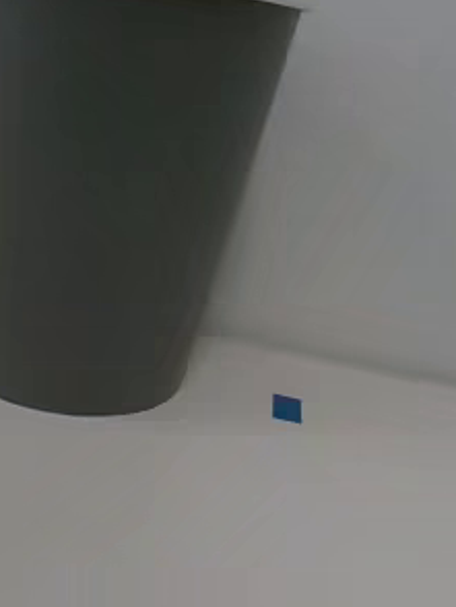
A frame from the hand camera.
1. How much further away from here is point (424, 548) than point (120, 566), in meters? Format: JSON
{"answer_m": 0.073}
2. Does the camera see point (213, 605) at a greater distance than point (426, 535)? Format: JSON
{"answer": false}
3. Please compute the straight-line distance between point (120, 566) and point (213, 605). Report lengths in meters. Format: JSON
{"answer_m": 0.044}
